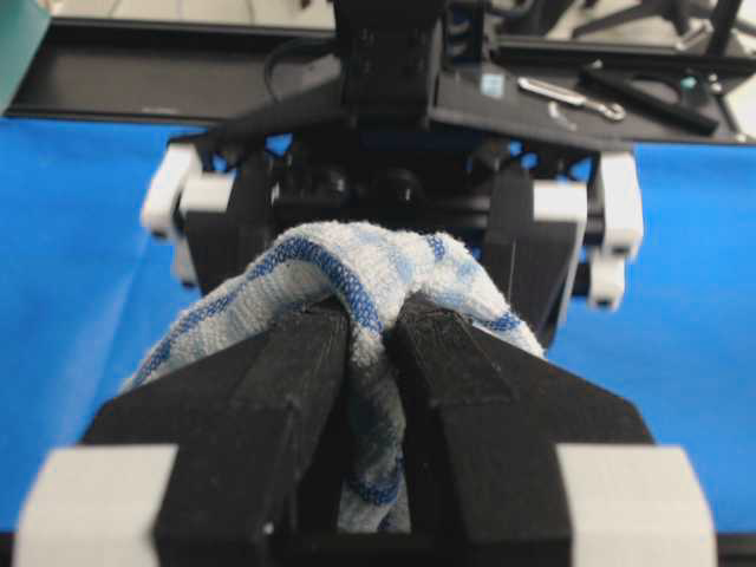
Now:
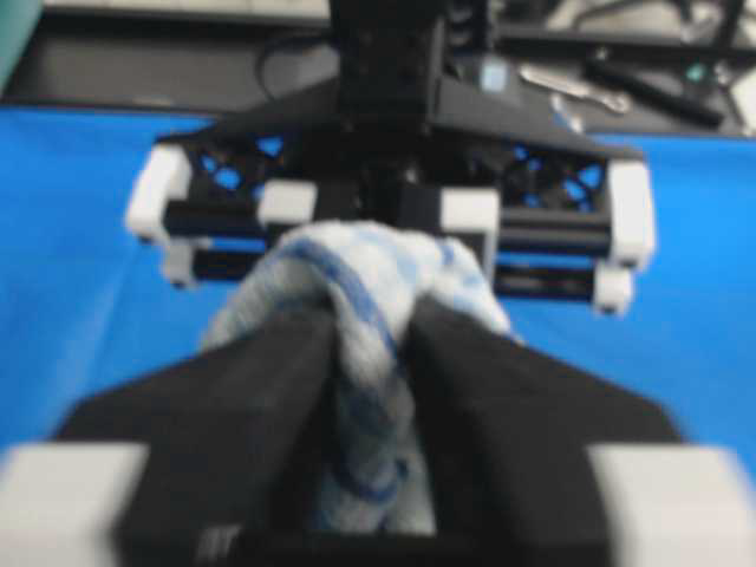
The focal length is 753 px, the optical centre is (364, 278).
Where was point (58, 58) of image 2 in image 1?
[67, 68]
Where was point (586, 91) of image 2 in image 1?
[583, 99]
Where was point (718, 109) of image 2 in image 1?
[712, 116]
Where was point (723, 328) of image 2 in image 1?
[717, 328]
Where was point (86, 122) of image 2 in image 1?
[95, 130]
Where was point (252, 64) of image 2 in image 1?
[256, 74]
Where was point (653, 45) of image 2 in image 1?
[649, 55]
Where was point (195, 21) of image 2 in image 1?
[201, 33]
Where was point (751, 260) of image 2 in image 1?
[745, 262]
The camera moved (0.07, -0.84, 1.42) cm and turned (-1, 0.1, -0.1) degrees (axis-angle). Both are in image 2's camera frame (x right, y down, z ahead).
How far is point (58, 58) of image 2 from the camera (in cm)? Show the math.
In image 1: (67, 68)
Lens distortion: small
Corrected for the turn = (67, 68) rotated by (1, -0.1, 0.1) degrees = (64, 53)
Parallax in x = 64 - 58 = 6 px, too small to triangulate
Depth by eye ~ 74.2 cm
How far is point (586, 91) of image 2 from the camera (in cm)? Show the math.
In image 1: (583, 99)
Lens distortion: small
Corrected for the turn = (583, 99) rotated by (1, -0.1, 0.1) degrees = (583, 86)
Parallax in y = 86 - 91 = -5 px, too small to triangulate
Depth by eye ~ 73.9 cm
